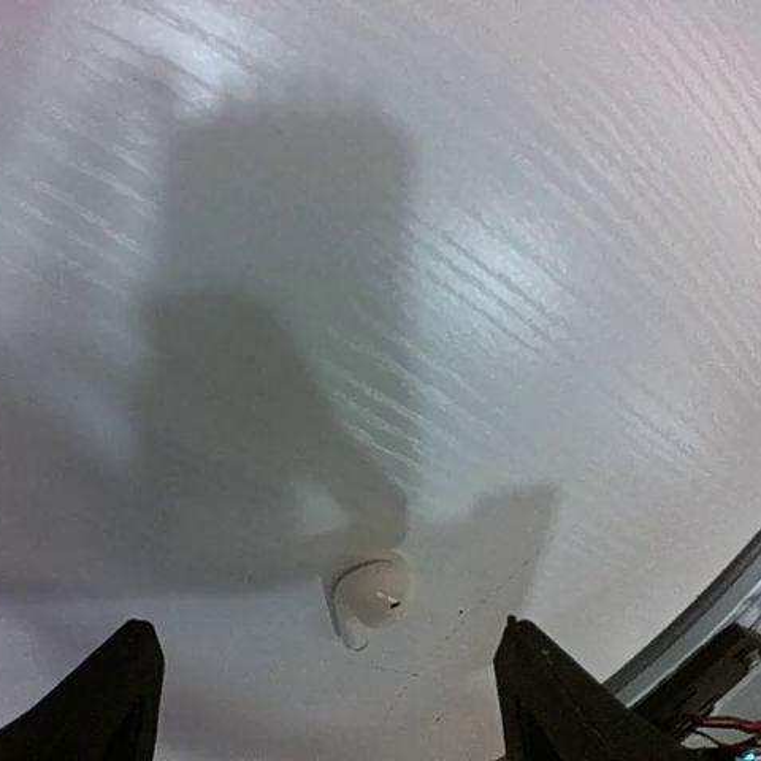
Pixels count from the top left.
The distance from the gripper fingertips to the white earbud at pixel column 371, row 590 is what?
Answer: 2.5 centimeters.
